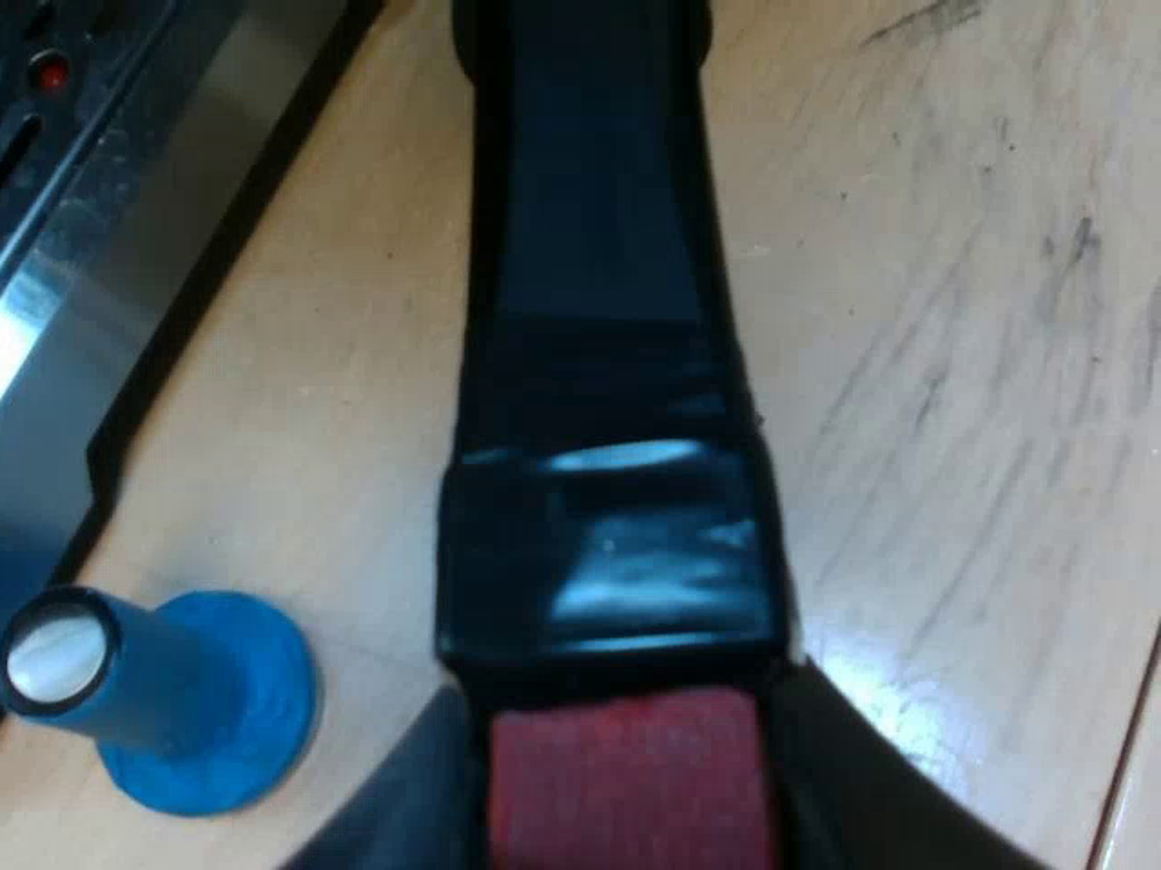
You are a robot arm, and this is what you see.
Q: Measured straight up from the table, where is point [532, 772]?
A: Its height is 171 millimeters.
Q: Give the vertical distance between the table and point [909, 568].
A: Its height is 0 millimeters.
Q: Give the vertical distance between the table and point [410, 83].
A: Its height is 0 millimeters.
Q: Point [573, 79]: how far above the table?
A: Its height is 172 millimeters.
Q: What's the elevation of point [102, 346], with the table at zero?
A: It's 37 millimeters up.
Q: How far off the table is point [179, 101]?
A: It's 52 millimeters up.
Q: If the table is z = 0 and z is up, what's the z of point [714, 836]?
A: It's 171 millimeters up.
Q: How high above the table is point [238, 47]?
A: Its height is 47 millimeters.
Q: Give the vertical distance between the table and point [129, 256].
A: It's 43 millimeters up.
